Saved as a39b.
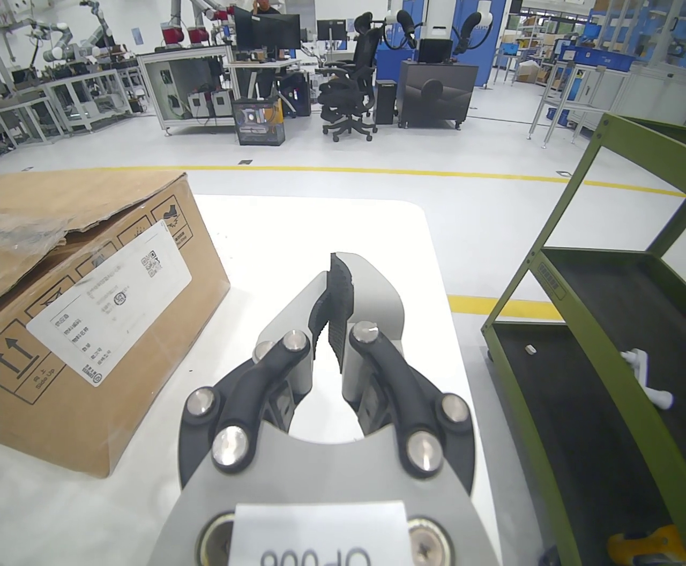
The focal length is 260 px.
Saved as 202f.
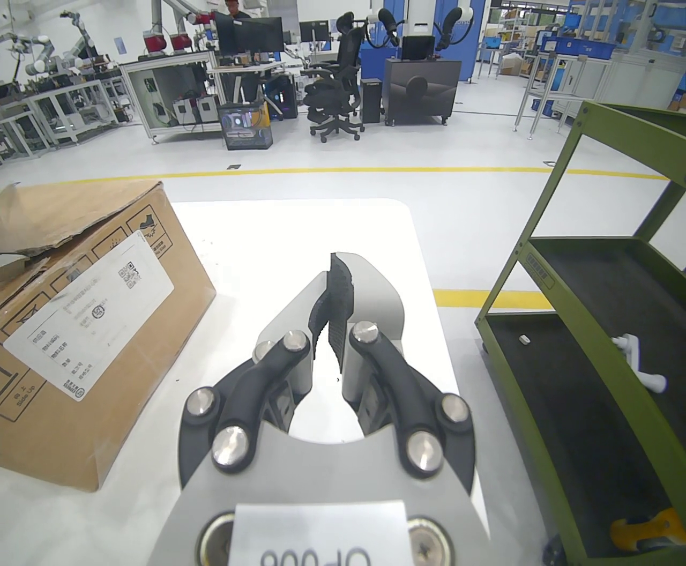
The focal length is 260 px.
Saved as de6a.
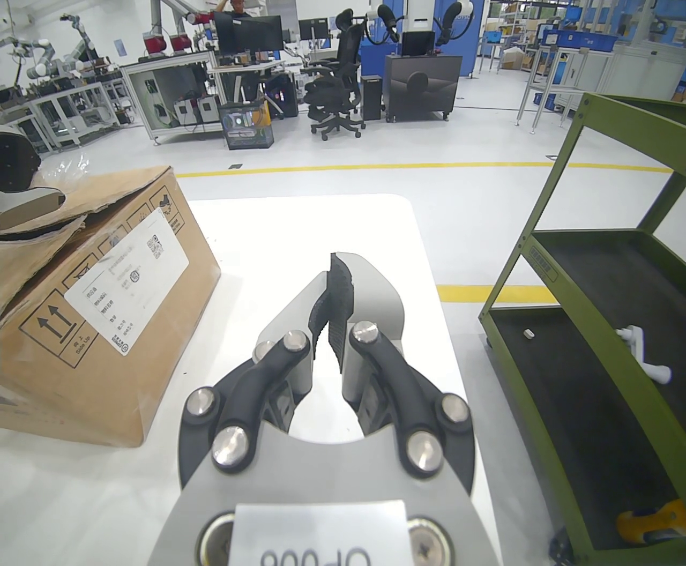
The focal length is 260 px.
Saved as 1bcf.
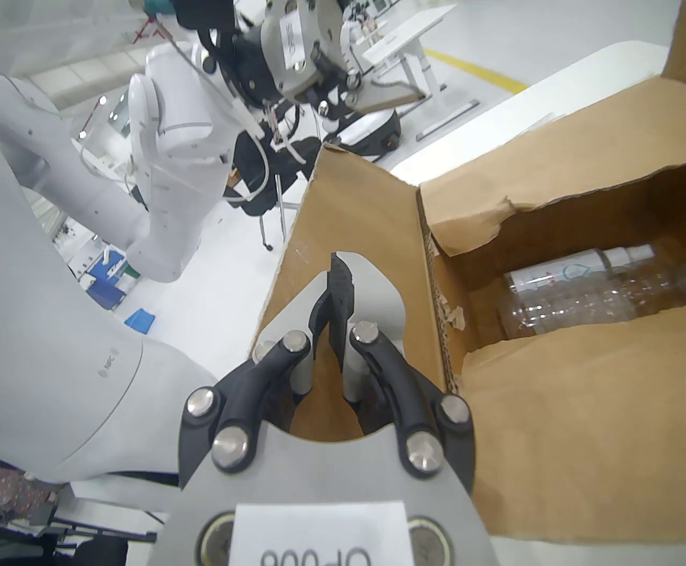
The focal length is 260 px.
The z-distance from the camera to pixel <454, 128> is 1736 millimeters.
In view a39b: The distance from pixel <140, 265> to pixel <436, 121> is 3648 millimeters.
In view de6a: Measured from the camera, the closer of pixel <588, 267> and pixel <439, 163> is pixel <588, 267>.
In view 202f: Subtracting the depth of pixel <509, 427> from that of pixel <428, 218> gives 842 millimeters.
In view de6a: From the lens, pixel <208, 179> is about 2200 millimeters away.
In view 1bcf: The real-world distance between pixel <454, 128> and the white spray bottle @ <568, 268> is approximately 1904 millimeters.
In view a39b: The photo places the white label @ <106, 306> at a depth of 190 millimeters.
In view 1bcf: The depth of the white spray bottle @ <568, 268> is 247 millimeters.
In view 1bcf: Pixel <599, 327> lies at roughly 141 millimeters from the camera.
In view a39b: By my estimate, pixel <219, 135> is 2981 millimeters from the camera.
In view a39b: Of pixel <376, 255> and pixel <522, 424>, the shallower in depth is pixel <376, 255>.
